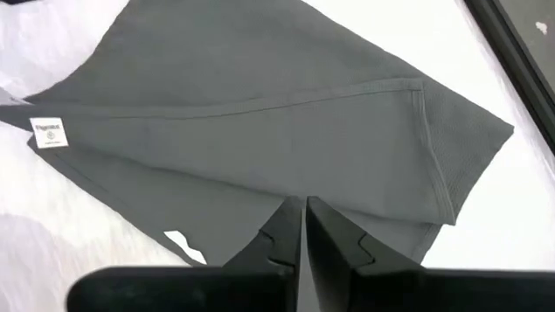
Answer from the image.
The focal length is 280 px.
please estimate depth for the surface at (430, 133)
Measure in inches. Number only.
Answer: 13.2
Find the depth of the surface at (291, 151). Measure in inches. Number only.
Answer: 13.5
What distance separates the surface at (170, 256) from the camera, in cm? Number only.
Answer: 33.8
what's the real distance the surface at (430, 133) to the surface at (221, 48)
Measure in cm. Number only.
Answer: 27.6
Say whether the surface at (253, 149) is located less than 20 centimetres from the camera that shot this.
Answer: no
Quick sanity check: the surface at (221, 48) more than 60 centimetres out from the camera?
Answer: no
